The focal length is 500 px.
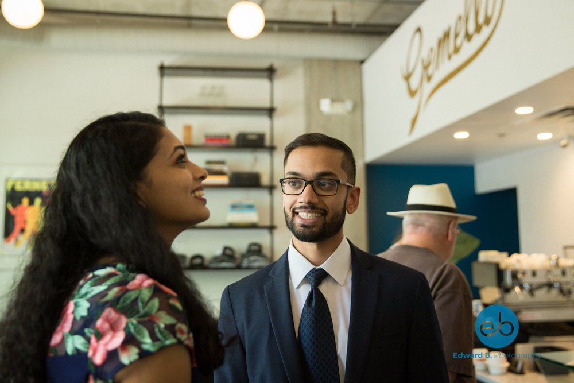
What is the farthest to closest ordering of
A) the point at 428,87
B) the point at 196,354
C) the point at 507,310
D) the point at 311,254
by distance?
the point at 428,87 > the point at 507,310 > the point at 311,254 > the point at 196,354

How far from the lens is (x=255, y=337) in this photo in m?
1.41

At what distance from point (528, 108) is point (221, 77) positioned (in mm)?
3270

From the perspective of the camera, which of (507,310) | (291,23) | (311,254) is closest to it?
(311,254)

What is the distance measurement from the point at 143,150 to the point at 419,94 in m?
3.41

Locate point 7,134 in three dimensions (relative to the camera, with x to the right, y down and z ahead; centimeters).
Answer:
(-287, -59, 511)

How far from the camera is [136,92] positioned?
5.32m

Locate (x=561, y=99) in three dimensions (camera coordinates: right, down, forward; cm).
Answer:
(164, -55, 298)

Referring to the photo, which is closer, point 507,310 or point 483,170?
point 507,310

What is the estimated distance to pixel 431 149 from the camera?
467 cm

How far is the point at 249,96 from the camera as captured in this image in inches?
217

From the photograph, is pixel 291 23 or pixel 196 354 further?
pixel 291 23

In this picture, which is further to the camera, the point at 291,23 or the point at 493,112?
the point at 291,23

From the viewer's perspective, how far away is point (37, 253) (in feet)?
3.14

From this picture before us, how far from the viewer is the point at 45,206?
1036mm

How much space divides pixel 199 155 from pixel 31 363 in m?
4.62

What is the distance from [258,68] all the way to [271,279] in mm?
4342

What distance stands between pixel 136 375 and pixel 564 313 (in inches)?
126

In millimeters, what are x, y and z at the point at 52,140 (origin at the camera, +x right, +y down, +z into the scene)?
(-2424, -522, 5156)

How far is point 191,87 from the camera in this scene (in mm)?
5398

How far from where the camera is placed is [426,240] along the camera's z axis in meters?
2.43

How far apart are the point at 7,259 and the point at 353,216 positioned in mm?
3548

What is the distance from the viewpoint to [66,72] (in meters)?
5.23
